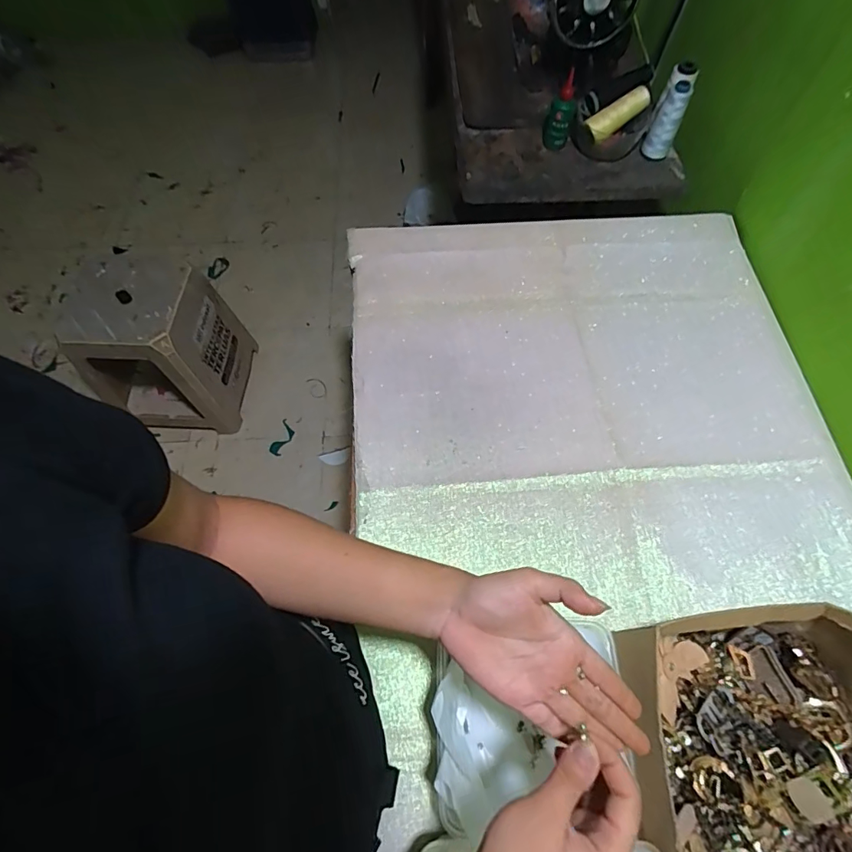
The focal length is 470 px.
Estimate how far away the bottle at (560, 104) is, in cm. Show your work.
Edge pixels: (574, 65), (551, 150)
Physical size ≈ 14.8 cm
Size in the image = sqrt((574 - 551)^2 + (150 - 65)^2) = 88 px
Depth = focal length * physical size / size in the image = 470 * 14.8 / 88 = 79.0 cm
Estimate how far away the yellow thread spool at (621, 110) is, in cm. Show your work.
Edge pixels: (590, 133), (650, 94)
Physical size ≈ 12.0 cm
Size in the image = sqrt((650 - 590)^2 + (133 - 94)^2) = 72 px
Depth = focal length * physical size / size in the image = 470 * 12.0 / 72 = 78.3 cm
